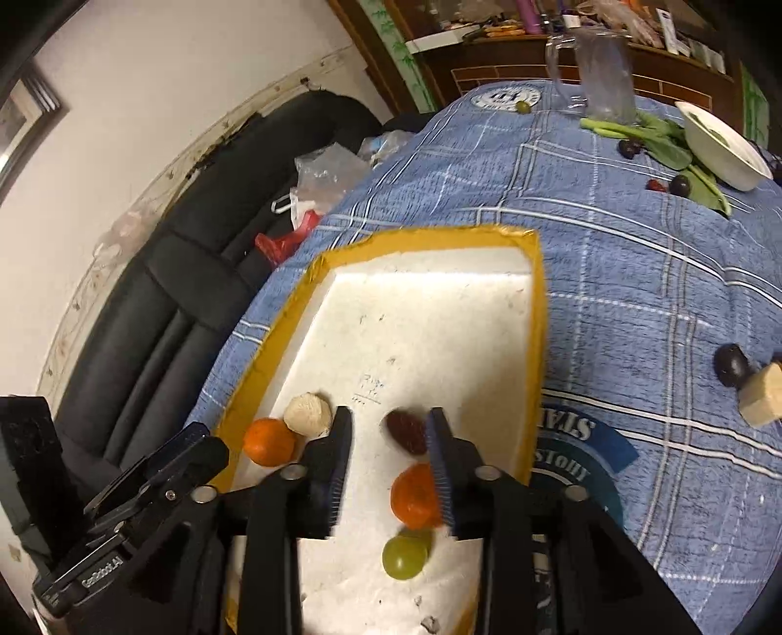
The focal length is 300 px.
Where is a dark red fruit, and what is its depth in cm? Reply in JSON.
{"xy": [406, 433], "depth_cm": 17.4}
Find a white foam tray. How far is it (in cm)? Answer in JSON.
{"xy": [440, 313], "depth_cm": 21.1}
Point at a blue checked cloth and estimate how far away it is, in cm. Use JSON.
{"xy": [636, 274], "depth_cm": 15.2}
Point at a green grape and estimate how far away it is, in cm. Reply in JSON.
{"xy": [404, 557], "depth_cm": 12.0}
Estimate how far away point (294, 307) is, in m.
0.242
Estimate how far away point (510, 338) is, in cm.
17.9
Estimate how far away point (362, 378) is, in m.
0.209
